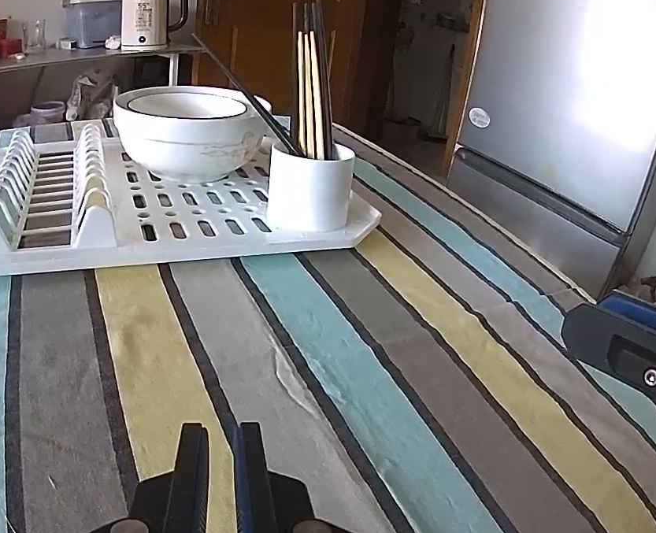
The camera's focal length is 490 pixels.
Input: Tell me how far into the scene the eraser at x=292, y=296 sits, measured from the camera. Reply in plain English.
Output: I'd need a view that shows the eraser, and this one doesn't.
